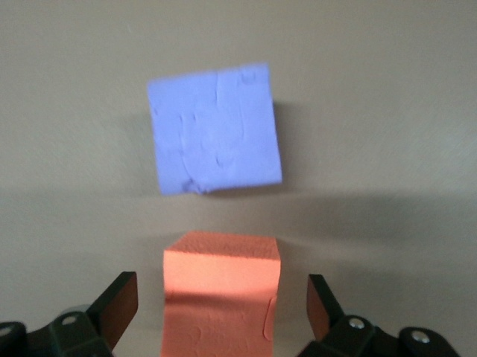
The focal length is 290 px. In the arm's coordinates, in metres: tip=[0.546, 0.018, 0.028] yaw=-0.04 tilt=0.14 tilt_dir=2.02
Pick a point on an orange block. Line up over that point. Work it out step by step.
Orange block: pixel (220, 277)
Spot straight below the gripper: (222, 290)
Offset right in the image ≈ 0.002 m
Offset up in the image ≈ 0.015 m
Image right, in the arm's axes = (cos(yaw), sin(yaw)) = (cos(-0.04), sin(-0.04)) = (0.999, -0.040)
Image up, in the arm's axes = (-sin(yaw), cos(yaw)) = (0.040, 0.999)
Move = offset right × image right + offset up × image up = 0.002 × (0.999, -0.040) + 0.015 × (0.040, 0.999) = (0.003, 0.015) m
Goal = tip + move = (0.546, 0.018) + (0.003, 0.015) = (0.549, 0.033) m
Distance to move = √(0.003² + 0.015²) = 0.015 m
Lined up to begin with (within 0.02 m)? 0.015 < 0.02, so yes
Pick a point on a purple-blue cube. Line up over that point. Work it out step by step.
Purple-blue cube: pixel (214, 130)
Spot straight below the gripper: (222, 290)
Offset right in the image ≈ 0.001 m
Offset up in the image ≈ 0.086 m
Image right, in the arm's axes = (cos(yaw), sin(yaw)) = (cos(-0.04), sin(-0.04)) = (0.999, -0.040)
Image up, in the arm's axes = (-sin(yaw), cos(yaw)) = (0.040, 0.999)
Move = offset right × image right + offset up × image up = 0.001 × (0.999, -0.040) + 0.086 × (0.040, 0.999) = (0.004, 0.086) m
Goal = tip + move = (0.546, 0.018) + (0.004, 0.086) = (0.550, 0.104) m
Distance to move = √(0.004² + 0.086²) = 0.086 m
Lined up to begin with (within 0.02 m)? 0.086 ≥ 0.02, so no
